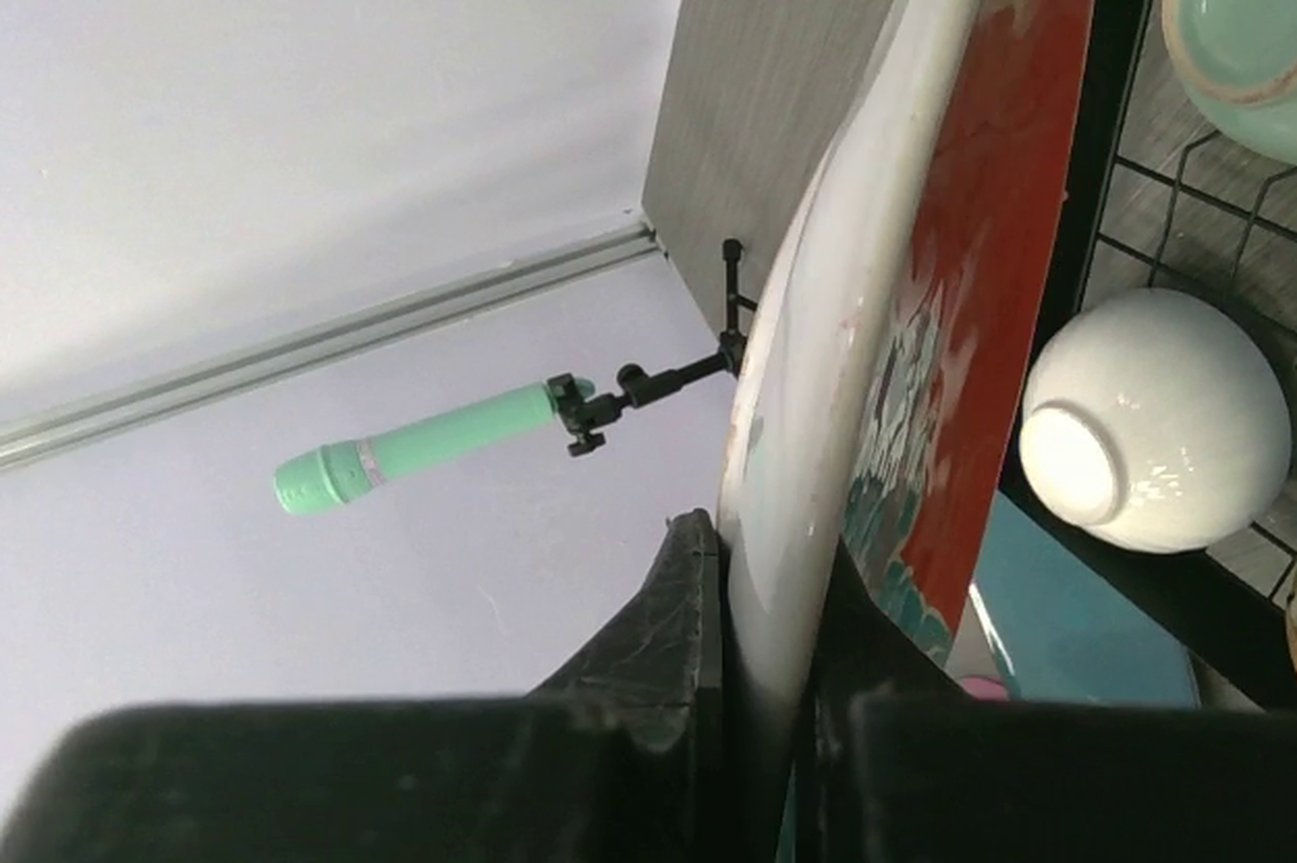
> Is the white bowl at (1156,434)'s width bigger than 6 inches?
no
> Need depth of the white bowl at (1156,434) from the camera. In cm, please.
34.2 centimetres
